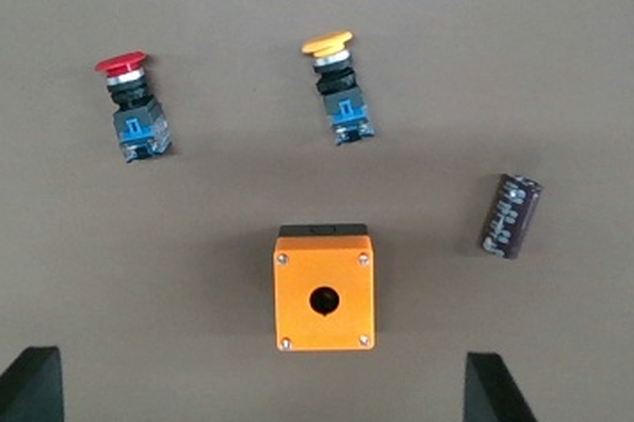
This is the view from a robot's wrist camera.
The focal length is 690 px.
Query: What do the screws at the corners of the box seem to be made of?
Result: Metal
Query: What is the separation between the fingertips and the orange-capped button @ (336, 91)? Reply in plain English.
Result: From the fingertips, the distance to the orange-capped button @ (336, 91) comes to 35.9 centimetres.
Query: how much to nudge the hand left or right for the red-capped button @ (130, 110)
Reply in plain English.
Result: The TCP must translate sideways to align with the red-capped button @ (130, 110), by 12.3 centimetres to the left.
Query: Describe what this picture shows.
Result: Two push buttons, a box with a round hole in its face and a dark cylinder with pale markings lie on a plain grey surface, with two dark gripper fingers at the bottom corners.
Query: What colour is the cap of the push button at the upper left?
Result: Red
